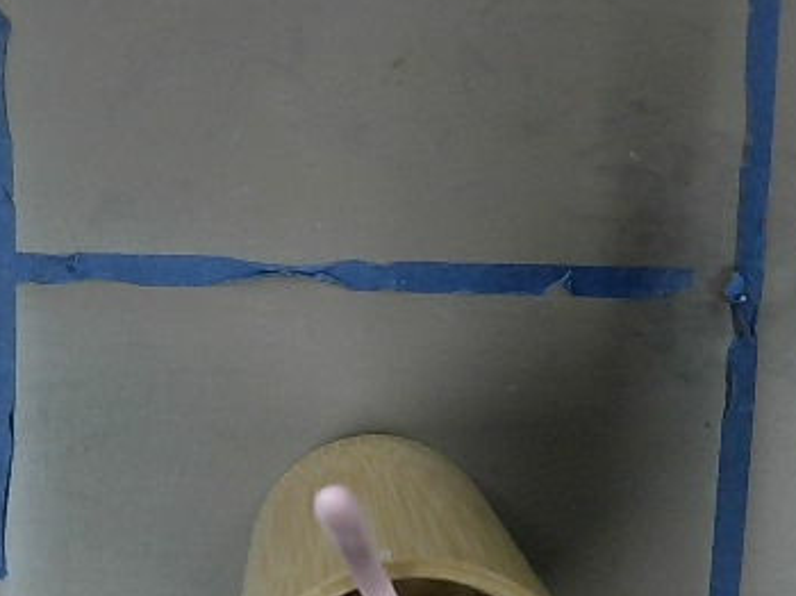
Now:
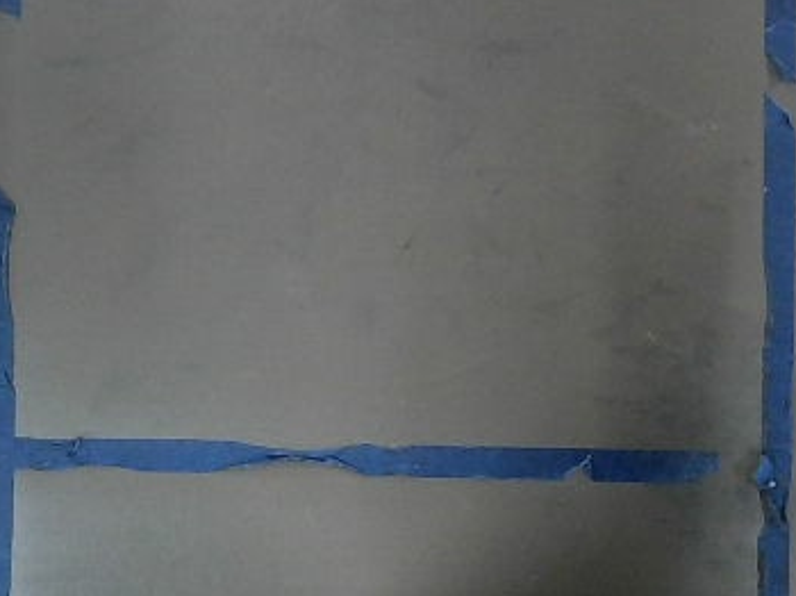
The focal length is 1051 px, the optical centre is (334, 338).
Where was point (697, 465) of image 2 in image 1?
[672, 281]
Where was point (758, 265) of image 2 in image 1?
[740, 85]
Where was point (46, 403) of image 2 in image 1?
[45, 219]
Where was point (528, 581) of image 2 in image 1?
[508, 390]
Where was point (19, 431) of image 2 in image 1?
[20, 246]
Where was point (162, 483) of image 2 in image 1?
[159, 296]
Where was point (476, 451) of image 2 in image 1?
[461, 267]
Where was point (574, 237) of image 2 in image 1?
[560, 57]
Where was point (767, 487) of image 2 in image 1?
[738, 302]
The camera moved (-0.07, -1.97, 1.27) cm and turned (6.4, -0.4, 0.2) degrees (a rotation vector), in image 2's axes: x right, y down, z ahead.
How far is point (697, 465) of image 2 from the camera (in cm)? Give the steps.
Match in image 1: (672, 281)
Lens distortion: small
Without the rotation = (672, 281) rotated by (-6.4, 0.4, -0.2) degrees = (680, 397)
Shift in y = 397 - 465 = -68 px
Pixels from centre = 397 - 338 = 59 px
Depth = (focal length * move down - pixels from centre * move ahead) / shift = (1051 * (-1.97) - 59 * 1.27) / (-68) = (-2070.47 - 74.93) / (-68) = -2145.4 / (-68) = 31.6 cm
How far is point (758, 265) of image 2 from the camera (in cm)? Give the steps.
Match in image 1: (740, 85)
Lens distortion: small
Without the rotation = (740, 85) rotated by (-6.4, 0.4, -0.2) degrees = (739, 205)
Shift in y = 205 - 265 = -60 px
Pixels from centre = 205 - 338 = -133 px
Depth = (focal length * move down - pixels from centre * move ahead) / shift = (1051 * (-1.97) - (-133) * 1.27) / (-60) = (-2070.47 - (-168.91)) / (-60) = -1901.56 / (-60) = 31.7 cm
